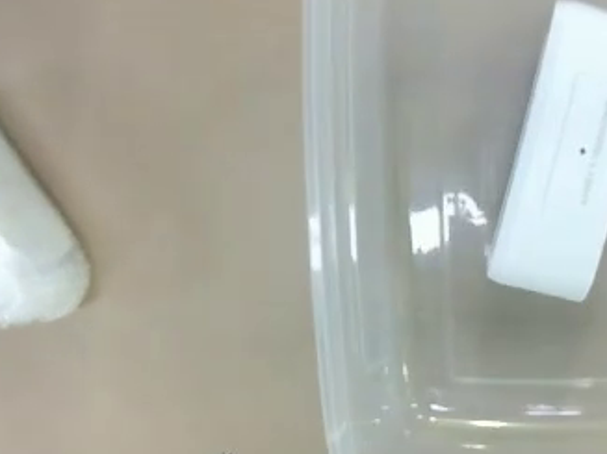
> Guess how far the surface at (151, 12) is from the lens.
It's 15.9 inches away.
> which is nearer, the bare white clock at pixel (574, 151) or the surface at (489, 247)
Going with the bare white clock at pixel (574, 151).
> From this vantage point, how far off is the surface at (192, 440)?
I'd estimate 16.4 inches.
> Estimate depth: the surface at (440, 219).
14.4 inches from the camera.
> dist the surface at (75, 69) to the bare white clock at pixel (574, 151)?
Around 12.3 inches.
